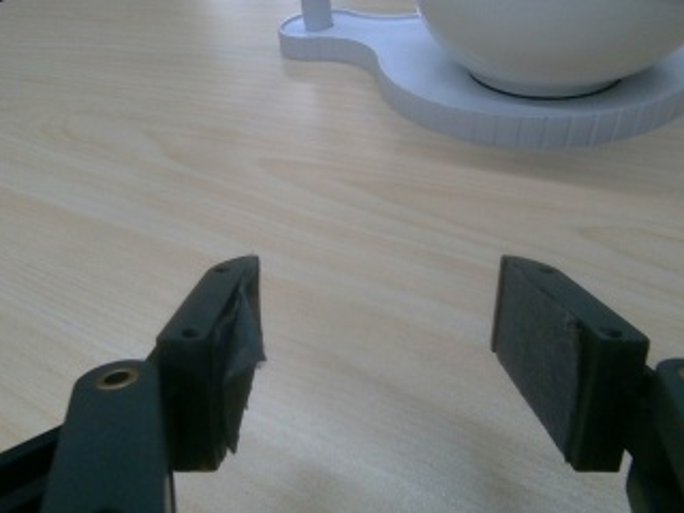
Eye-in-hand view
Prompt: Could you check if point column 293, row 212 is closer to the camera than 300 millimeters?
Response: Yes.

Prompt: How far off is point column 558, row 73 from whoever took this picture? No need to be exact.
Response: It's 21 centimeters away.

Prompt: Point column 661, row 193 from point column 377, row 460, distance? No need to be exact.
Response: My estimate is 16 centimeters.

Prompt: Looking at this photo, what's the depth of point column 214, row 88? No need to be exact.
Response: 31 centimeters from the camera.

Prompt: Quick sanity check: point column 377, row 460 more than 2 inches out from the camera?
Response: Yes.

